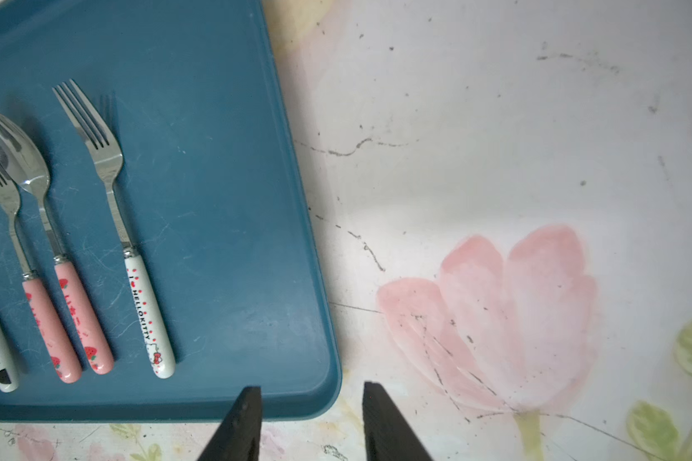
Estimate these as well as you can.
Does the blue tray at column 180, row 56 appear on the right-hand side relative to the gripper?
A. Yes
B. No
B.

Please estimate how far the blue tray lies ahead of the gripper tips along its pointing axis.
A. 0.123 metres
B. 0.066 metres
A.

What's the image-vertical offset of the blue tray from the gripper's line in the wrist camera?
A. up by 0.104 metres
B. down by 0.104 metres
A.

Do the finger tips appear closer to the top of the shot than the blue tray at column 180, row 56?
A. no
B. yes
A.

